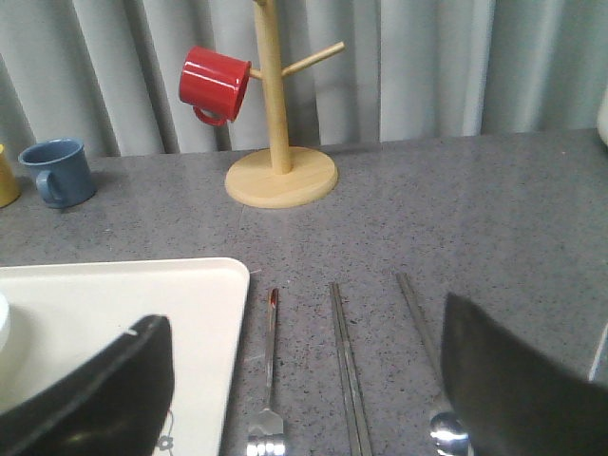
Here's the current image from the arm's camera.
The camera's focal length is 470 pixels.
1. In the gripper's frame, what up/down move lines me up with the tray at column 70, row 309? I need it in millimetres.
159 mm down
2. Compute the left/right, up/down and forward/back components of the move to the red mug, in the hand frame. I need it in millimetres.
101 mm to the left, 31 mm up, 435 mm forward
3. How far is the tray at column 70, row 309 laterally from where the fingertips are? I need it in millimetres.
216 mm to the left
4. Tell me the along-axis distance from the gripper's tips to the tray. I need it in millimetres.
275 mm
